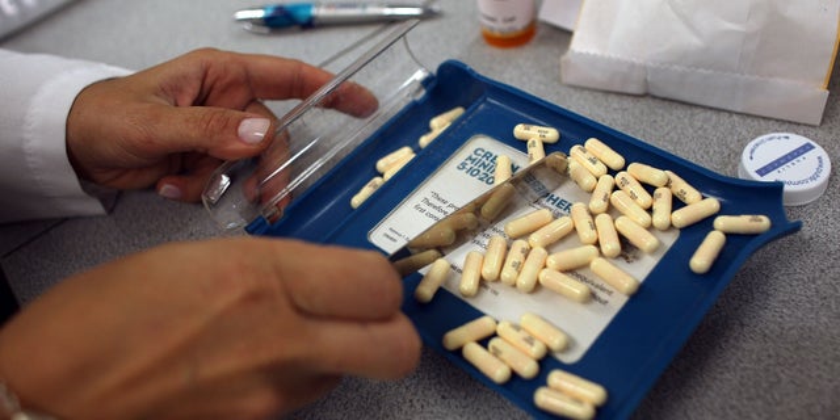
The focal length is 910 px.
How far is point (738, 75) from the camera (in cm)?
37.6
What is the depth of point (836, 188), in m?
0.35
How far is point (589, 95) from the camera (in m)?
0.41
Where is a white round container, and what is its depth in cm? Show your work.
Location: (788, 166)
Opposite edges: (744, 150), (827, 180)
Apparent size = sqrt((827 - 744)^2 + (180 - 150)^2) = 88 px
True size: about 3.4 cm
Depth = focal length * true size / apparent size = 910 * 3.4 / 88 = 35.2 cm
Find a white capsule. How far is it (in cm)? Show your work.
Location: (742, 223)
Opposite edges: (714, 223), (769, 223)
Apparent size = 769 - 714 = 55 px
True size: about 1.9 cm
Depth = focal length * true size / apparent size = 910 * 1.9 / 55 = 31.4 cm
